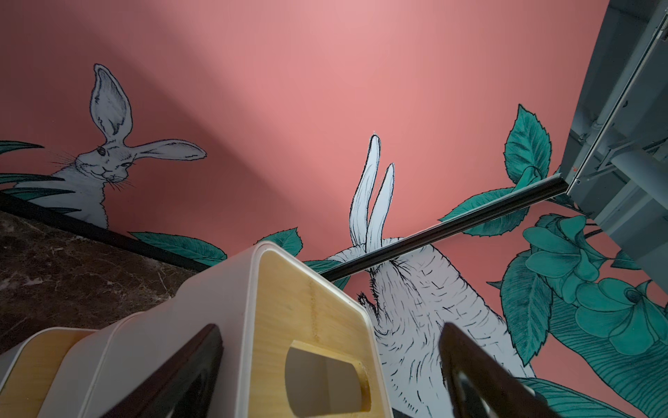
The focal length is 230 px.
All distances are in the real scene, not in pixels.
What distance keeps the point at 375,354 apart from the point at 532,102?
537 mm

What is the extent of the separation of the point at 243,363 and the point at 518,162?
71.7 centimetres

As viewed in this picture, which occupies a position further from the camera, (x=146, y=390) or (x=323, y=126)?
(x=323, y=126)

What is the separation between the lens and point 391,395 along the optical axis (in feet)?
2.03

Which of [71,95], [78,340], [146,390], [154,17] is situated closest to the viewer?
[146,390]

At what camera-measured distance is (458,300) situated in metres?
0.64

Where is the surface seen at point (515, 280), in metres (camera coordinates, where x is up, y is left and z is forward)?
(-0.186, -0.480, 0.598)

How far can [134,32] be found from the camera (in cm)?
27.5

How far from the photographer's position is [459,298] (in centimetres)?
64.1

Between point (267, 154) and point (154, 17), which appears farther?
point (267, 154)

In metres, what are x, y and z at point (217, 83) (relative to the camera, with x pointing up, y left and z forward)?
(0.159, 0.157, 0.334)

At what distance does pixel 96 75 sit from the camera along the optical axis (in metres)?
0.30

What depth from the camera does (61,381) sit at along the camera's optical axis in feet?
0.51

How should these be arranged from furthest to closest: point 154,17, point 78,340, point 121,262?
1. point 121,262
2. point 154,17
3. point 78,340

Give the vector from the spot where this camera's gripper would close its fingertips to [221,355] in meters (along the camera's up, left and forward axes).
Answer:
(-0.008, 0.044, 0.000)

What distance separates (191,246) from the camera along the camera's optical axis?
593 millimetres

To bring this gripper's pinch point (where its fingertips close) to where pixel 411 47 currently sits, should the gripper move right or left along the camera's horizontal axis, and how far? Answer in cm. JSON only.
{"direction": "right", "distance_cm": 12.5}

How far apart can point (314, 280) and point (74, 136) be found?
16.90 inches

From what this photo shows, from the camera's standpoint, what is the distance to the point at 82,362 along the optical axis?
0.15 metres

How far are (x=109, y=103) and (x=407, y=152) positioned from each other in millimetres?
508

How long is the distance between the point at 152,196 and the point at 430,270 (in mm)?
729

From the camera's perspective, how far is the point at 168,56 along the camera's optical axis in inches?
11.77

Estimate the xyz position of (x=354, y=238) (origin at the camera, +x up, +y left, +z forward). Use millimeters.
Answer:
(-103, -82, 719)

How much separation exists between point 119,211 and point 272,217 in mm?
301

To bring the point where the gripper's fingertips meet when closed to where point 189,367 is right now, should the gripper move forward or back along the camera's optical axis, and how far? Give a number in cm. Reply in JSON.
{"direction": "back", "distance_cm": 2.1}

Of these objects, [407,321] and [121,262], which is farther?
[407,321]

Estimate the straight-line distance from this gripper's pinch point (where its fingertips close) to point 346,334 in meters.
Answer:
0.11
